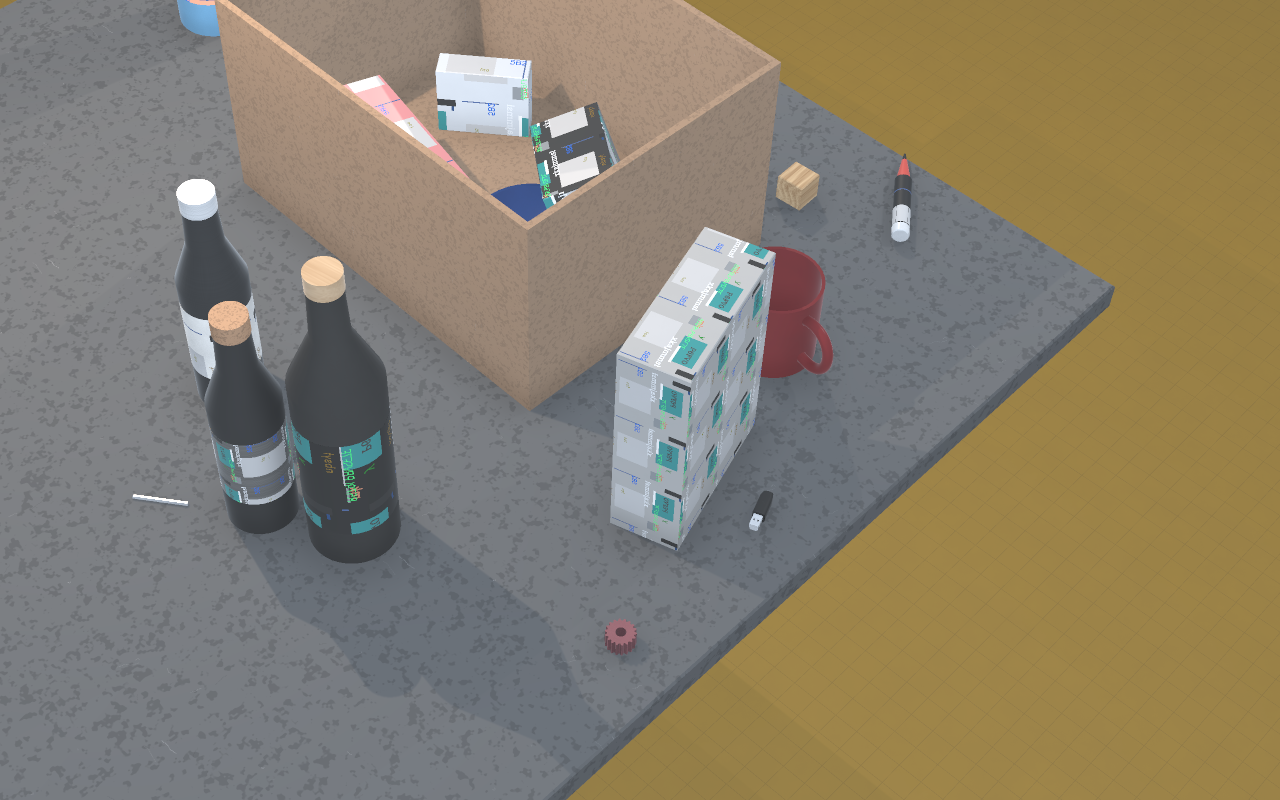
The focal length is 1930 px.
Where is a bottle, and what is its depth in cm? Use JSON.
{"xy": [248, 428], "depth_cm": 148.6}
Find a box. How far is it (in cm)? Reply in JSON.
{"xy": [689, 386], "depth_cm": 143.4}
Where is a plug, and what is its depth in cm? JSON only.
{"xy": [761, 509], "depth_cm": 160.6}
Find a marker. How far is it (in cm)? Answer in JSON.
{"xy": [902, 203], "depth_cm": 184.7}
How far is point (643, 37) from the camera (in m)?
1.773
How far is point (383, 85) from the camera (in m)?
1.797
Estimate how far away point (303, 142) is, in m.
1.719
